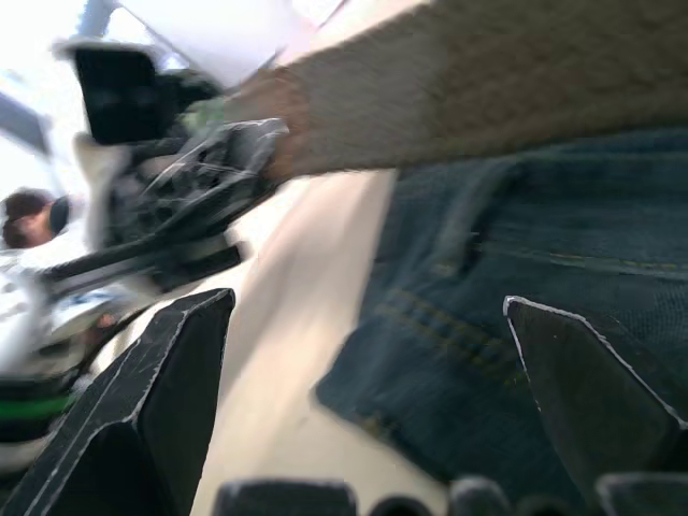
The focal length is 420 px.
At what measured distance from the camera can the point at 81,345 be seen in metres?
0.234

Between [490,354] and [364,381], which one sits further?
[364,381]

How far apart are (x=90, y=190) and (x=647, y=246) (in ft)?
0.642

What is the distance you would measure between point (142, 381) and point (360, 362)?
0.137 meters

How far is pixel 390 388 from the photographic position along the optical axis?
0.551 ft

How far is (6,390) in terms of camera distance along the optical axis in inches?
8.71

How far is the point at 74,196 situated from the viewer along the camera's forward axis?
170mm

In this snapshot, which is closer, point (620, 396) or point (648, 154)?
point (620, 396)

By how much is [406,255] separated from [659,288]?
0.110 metres

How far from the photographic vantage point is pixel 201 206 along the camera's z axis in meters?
0.153

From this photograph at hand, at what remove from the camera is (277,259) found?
31.7cm

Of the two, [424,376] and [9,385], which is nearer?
[424,376]

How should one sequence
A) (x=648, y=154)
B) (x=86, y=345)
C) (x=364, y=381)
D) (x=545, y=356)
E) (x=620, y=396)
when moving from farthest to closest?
(x=86, y=345), (x=364, y=381), (x=648, y=154), (x=545, y=356), (x=620, y=396)

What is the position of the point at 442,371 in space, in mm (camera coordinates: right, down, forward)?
(35, 41, 154)

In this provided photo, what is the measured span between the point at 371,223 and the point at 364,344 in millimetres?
82

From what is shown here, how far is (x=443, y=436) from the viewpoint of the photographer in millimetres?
141

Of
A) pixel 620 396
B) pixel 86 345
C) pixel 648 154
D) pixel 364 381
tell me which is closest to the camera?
pixel 620 396

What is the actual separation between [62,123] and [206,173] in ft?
0.223

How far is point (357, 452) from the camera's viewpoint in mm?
170

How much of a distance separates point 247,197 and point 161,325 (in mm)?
90

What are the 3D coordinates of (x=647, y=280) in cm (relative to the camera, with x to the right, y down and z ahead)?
(8.4, 0.6, 11.7)

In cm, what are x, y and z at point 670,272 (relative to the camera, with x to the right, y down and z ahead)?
(8.8, 0.4, 11.3)

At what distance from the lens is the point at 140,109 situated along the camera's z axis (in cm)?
17.7
